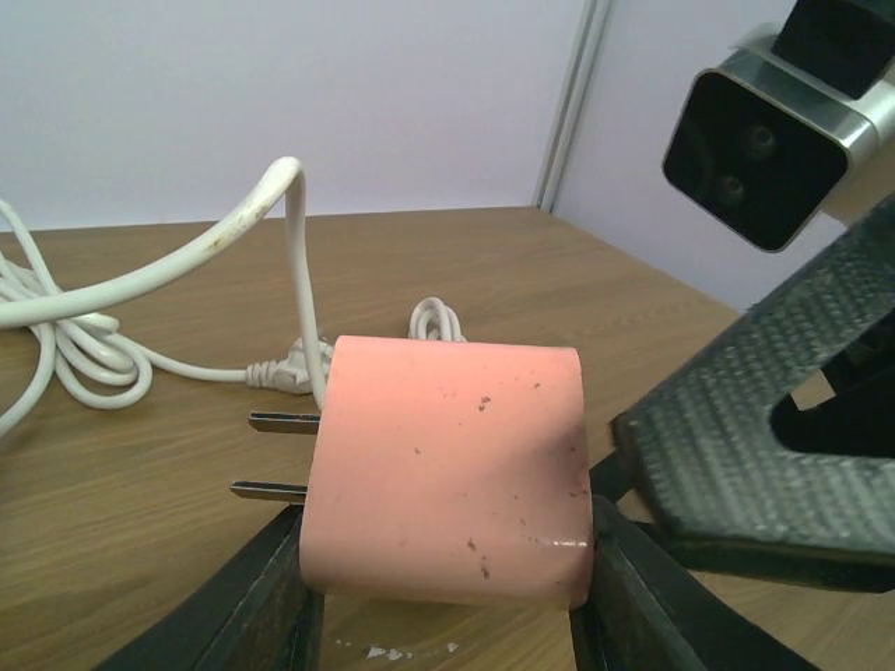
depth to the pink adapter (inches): 3
